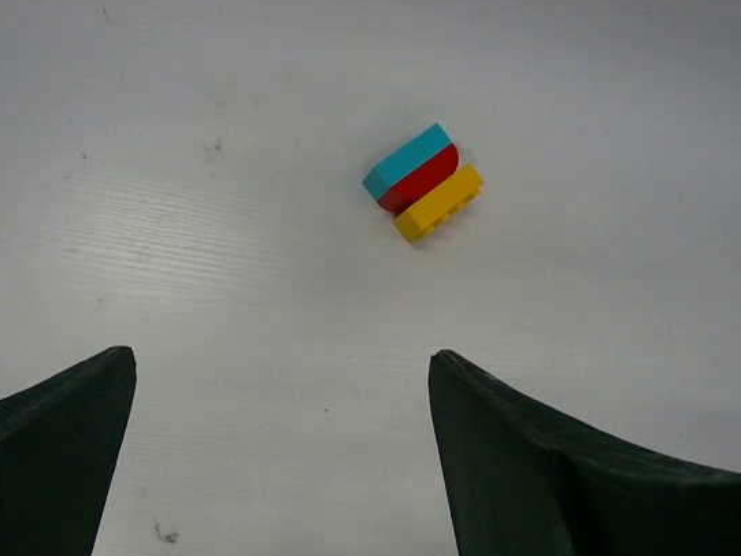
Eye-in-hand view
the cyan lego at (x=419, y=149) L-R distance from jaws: 92 millimetres right
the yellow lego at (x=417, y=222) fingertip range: 255 millimetres
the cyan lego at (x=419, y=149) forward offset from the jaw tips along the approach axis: 246 millimetres
